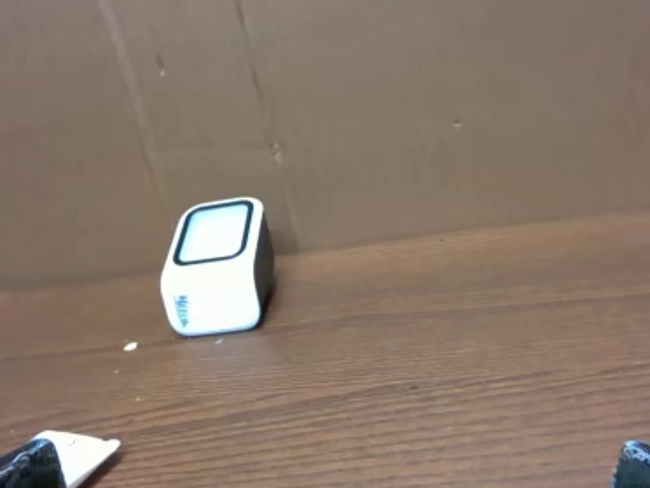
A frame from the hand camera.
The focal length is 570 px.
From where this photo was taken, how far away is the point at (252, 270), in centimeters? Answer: Estimated at 50.9 centimeters.
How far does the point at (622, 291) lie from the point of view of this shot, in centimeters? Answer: About 46.0 centimeters.
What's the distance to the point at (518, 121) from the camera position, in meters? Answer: Depth: 0.579 meters.
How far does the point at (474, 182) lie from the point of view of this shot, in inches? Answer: About 24.1 inches.
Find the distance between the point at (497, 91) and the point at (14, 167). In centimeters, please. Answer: It comes to 55.9 centimeters.
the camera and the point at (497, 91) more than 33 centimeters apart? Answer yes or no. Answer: Yes.
